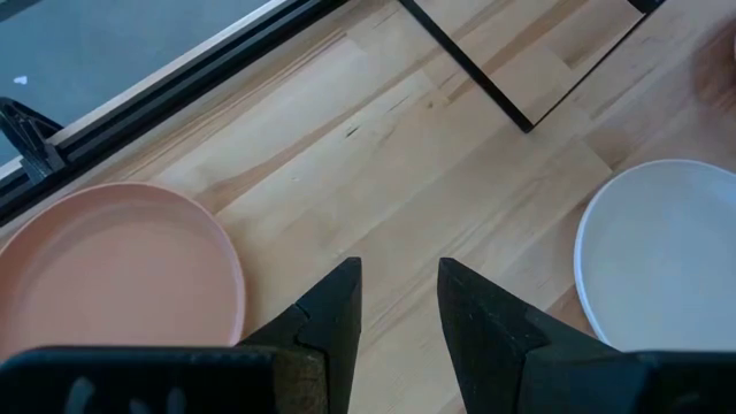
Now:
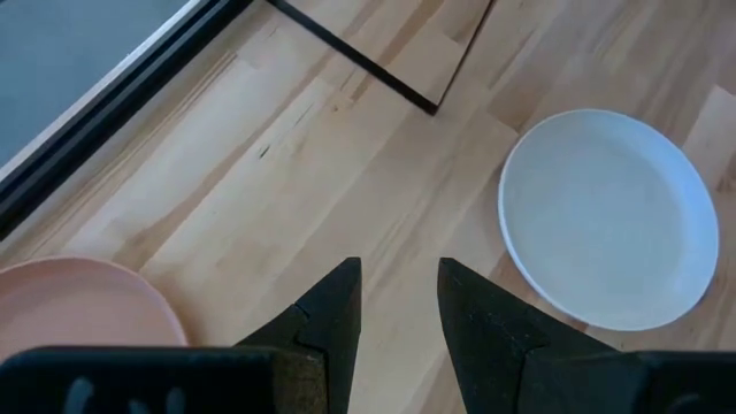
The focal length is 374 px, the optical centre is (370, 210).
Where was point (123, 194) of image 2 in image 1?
[216, 142]
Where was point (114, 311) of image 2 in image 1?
[184, 246]
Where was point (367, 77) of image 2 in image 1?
[468, 81]
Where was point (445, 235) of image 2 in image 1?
[513, 254]
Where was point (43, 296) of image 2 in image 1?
[128, 216]
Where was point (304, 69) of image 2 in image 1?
[408, 60]
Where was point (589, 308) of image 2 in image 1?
hidden
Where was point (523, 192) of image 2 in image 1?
[605, 232]
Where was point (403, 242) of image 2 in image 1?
[468, 251]
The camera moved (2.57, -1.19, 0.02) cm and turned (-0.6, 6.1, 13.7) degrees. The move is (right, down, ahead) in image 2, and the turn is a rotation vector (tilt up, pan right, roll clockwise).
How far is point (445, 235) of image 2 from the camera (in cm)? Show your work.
Match in image 1: (513, 254)
Lens distortion: small
Without the rotation = (513, 254) rotated by (0.6, -6.1, -13.7) degrees = (475, 219)
Shift in x = 475 − 445 = 30 px
Pixels from centre = 475 − 370 = 105 px
Depth = (focal length × move right − pixels from centre × move ahead) / shift = (374 × 2.57 − 105 × 0.02) / 30 = (961.18 − 2.1) / 30 = 959.08 / 30 = 32.0 cm
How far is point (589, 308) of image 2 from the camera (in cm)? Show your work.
Match in image 1: hidden, so can't triangulate
Estimated depth ≈ 29.6 cm
